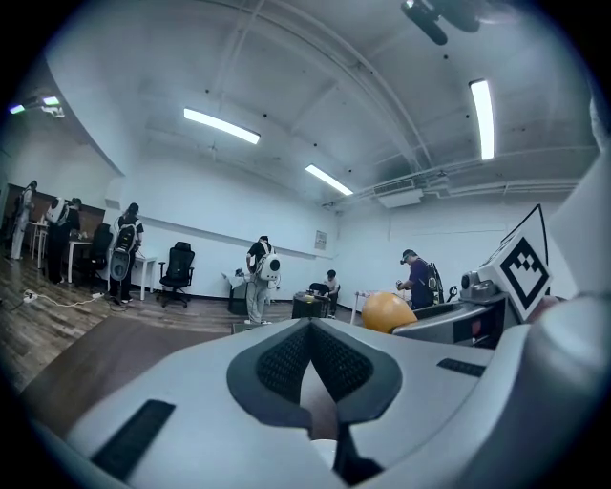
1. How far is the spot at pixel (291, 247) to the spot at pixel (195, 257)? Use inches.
Looks like 98.3 inches.
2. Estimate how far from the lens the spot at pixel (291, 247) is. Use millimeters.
4170 millimeters, roughly.
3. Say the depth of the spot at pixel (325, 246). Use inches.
I'd say 192.6 inches.
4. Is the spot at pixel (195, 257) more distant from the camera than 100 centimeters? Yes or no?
yes
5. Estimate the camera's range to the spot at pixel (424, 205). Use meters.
I'd say 3.069 meters.
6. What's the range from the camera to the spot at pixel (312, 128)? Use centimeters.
Around 231.4 centimeters.
